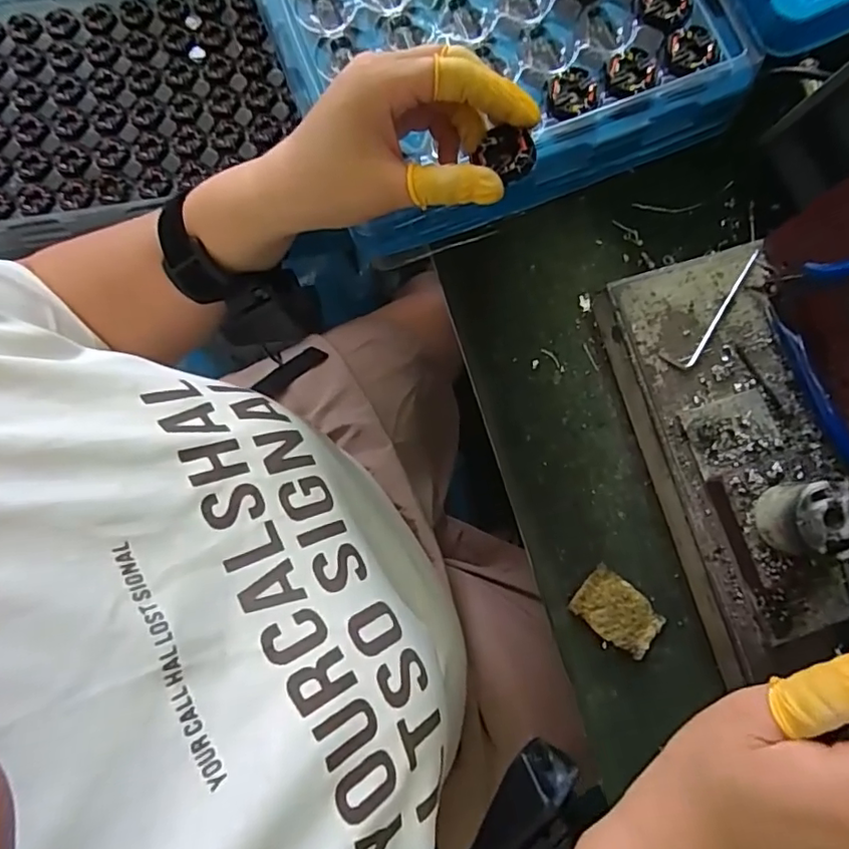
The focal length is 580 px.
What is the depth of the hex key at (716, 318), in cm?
34.3
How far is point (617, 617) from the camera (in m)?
0.354
